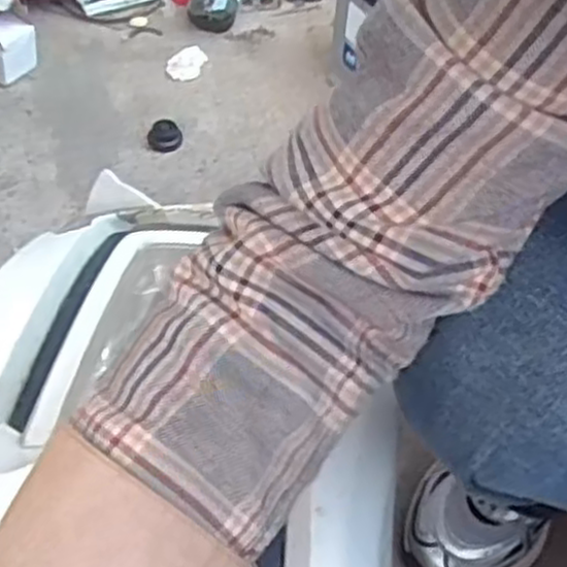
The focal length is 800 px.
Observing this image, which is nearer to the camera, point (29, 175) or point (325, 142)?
point (325, 142)

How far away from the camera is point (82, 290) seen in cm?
62.6

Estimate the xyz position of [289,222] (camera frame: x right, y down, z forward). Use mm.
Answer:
(2, -22, 282)

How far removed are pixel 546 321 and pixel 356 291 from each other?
6.8 centimetres

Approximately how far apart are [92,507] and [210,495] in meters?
0.038

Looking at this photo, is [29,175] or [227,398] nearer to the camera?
[227,398]

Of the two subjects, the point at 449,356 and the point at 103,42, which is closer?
the point at 449,356

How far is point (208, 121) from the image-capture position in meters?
0.990

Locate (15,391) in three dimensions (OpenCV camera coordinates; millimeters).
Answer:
(-167, 67, 513)

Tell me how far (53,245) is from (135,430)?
0.424 meters

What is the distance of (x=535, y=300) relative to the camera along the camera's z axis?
284 millimetres

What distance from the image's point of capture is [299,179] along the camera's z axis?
0.907 ft

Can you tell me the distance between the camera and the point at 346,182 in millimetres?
265

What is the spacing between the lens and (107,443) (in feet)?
0.882

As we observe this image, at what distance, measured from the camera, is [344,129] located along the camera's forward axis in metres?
0.259

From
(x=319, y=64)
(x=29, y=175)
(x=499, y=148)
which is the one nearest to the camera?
(x=499, y=148)

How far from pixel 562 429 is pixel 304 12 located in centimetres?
97.8

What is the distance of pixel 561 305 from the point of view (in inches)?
11.02

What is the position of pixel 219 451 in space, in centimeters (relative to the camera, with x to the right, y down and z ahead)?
(-2.1, 5.5, 27.0)

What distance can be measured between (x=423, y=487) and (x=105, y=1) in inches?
31.23

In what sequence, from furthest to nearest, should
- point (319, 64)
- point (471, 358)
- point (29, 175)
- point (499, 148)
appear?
point (319, 64) > point (29, 175) > point (471, 358) > point (499, 148)

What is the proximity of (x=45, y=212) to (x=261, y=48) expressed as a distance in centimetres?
40.0

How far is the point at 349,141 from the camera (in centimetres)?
25.8
